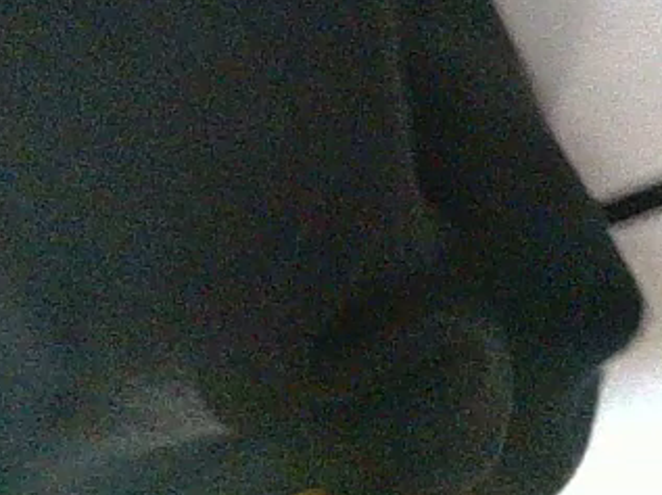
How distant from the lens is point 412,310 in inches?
3.95

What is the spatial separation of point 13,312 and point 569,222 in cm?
9.7

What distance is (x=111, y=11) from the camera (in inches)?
4.36

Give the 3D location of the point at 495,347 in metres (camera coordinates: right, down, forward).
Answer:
(0.020, 0.012, 0.099)

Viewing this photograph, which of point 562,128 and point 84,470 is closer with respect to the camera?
point 562,128

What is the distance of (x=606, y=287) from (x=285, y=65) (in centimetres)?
4.8

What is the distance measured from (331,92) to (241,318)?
0.120ft

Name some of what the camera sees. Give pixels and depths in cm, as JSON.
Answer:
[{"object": "black cloth", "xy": [101, 92], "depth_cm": 11.7}]

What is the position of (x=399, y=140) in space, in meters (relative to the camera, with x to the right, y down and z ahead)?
(0.008, -0.013, 0.098)

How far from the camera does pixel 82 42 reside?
115mm

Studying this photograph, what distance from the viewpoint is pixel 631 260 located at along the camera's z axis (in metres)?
0.099

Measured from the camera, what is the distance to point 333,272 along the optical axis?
0.356 ft

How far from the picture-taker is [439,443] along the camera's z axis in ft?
0.294

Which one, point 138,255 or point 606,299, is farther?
point 138,255

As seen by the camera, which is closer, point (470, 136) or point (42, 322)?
point (470, 136)

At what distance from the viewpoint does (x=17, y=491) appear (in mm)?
165

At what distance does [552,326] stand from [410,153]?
0.090 feet

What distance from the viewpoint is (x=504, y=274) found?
10.1 cm
